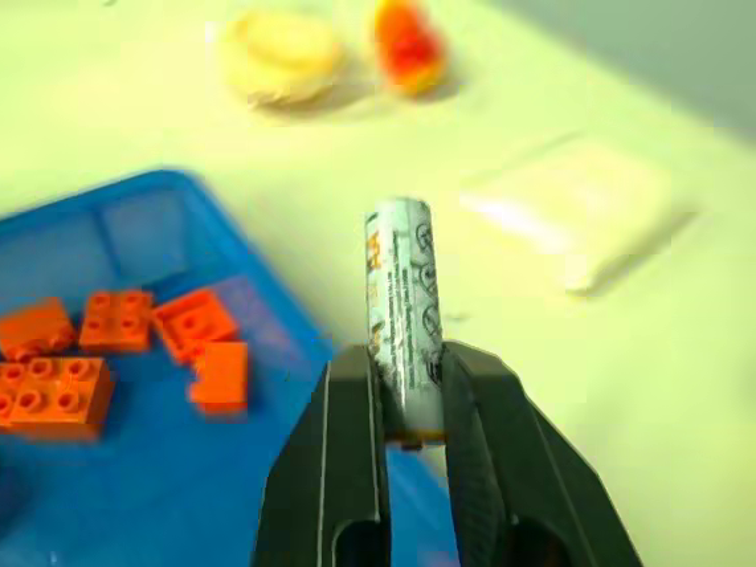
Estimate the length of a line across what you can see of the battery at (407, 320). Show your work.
True size ≈ 1.4 cm
Endpoints: (369, 322), (440, 320)
Size in pixels = √((440 − 369)² + (322 − 320)²) = 71 px
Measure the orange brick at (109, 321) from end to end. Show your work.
True size ≈ 3.0 cm
Endpoints: (84, 321), (148, 321)
Size in pixels = 148 − 84 = 64 px
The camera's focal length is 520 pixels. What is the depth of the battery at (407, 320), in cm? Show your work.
Depth = focal length × true size ÷ size in pixels = 520 × 1.4 ÷ 71 = 10.3 cm
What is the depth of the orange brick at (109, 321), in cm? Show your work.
Depth = focal length × true size ÷ size in pixels = 520 × 3.0 ÷ 64 = 24.4 cm
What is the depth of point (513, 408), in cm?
7.1
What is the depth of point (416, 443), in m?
0.089
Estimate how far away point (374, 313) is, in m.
0.102
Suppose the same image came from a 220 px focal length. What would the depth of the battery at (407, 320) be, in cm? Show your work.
Depth = focal length × true size ÷ size in pixels = 220 × 1.4 ÷ 71 = 4.3 cm
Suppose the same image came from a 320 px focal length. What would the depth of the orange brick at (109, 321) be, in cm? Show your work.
Depth = focal length × true size ÷ size in pixels = 320 × 3.0 ÷ 64 = 15.0 cm
